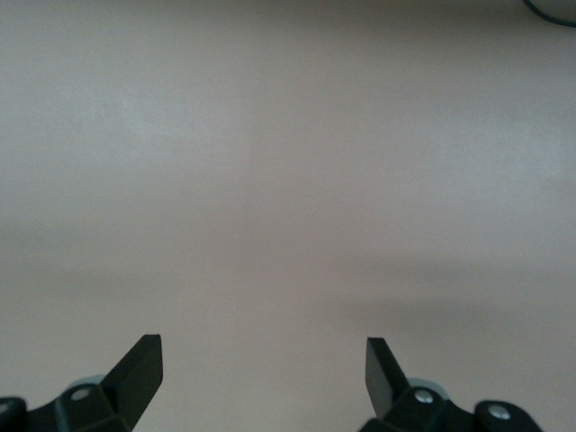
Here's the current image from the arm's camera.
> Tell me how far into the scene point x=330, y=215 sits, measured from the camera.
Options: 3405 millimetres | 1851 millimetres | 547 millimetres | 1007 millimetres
547 millimetres
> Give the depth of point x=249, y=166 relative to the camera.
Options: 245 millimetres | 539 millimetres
539 millimetres
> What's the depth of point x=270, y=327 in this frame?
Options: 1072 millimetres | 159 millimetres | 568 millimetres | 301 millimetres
568 millimetres
